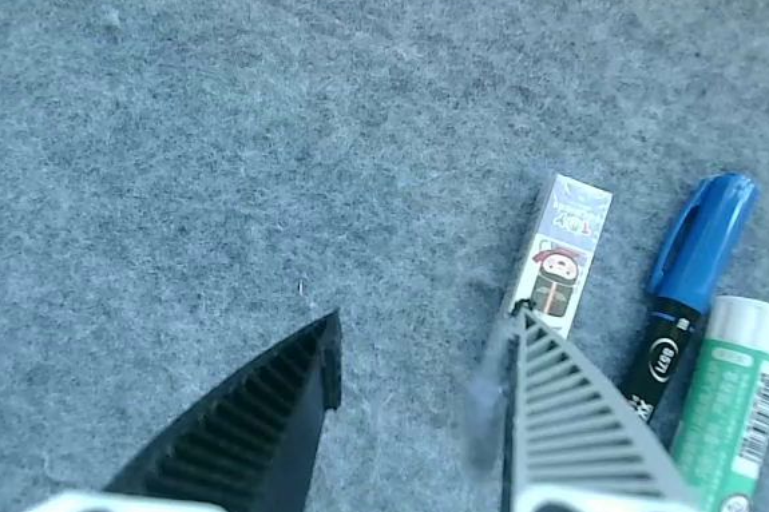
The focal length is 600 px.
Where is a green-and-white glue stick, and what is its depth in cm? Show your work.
Pixel: (729, 405)
Edges: (703, 501), (759, 300)
Span in pixels = √((759 − 703)² + (501 − 300)²) = 209 px
Physical span ≈ 5.5 cm
Distance = focal length × physical span ÷ span in pixels = 600 × 5.5 ÷ 209 = 15.8 cm
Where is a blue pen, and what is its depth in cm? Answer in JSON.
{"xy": [686, 276], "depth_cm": 17.2}
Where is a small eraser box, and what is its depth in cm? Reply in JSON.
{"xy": [559, 258], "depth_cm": 16.7}
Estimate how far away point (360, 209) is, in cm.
18.1
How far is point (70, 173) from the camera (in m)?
0.182
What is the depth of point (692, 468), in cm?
15.8
